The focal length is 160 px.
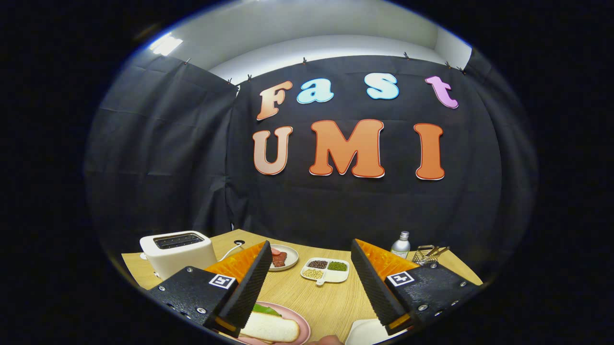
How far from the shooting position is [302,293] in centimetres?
33.5

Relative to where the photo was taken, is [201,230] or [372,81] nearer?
[372,81]

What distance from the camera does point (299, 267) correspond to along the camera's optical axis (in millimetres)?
486

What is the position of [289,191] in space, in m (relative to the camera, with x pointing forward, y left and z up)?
(0.891, 0.128, -0.083)

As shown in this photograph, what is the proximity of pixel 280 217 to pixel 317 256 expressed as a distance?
40.6 cm

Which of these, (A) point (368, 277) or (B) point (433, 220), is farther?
(B) point (433, 220)

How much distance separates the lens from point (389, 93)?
655mm

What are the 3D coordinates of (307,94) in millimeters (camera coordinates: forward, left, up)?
(866, 27, 616)

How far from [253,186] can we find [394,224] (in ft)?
2.937

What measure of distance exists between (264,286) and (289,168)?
2.286 ft

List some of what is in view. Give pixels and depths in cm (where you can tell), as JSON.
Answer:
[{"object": "white divided dish", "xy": [326, 270], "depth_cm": 44.6}, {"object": "white tray", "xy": [364, 330]}, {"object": "wooden table", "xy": [331, 299]}, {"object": "small bottle", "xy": [401, 244], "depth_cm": 37.5}, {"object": "wire basket", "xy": [423, 251]}, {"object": "pink plate", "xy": [302, 323]}]

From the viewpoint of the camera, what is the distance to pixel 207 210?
926 mm

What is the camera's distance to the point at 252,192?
1021 millimetres

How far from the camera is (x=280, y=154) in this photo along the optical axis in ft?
3.011

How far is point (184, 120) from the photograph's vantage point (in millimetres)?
791

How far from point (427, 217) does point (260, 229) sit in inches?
39.81

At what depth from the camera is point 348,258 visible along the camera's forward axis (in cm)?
55.7

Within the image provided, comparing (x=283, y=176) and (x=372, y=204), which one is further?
(x=283, y=176)
